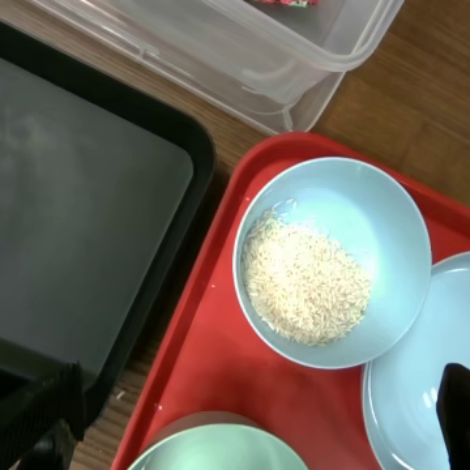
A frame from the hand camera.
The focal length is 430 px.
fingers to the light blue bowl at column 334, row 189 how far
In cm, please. 19.2 cm
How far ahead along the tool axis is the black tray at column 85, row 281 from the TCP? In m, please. 0.145 m
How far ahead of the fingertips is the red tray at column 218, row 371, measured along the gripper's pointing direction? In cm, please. 13.5 cm
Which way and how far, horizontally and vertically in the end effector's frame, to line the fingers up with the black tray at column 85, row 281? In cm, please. 10.7 cm to the left / 6.4 cm down
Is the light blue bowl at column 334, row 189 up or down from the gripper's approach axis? Down
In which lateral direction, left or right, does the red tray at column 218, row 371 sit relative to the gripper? Left
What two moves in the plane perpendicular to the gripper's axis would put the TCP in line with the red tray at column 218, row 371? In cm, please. 2.9 cm to the left / 12.5 cm down
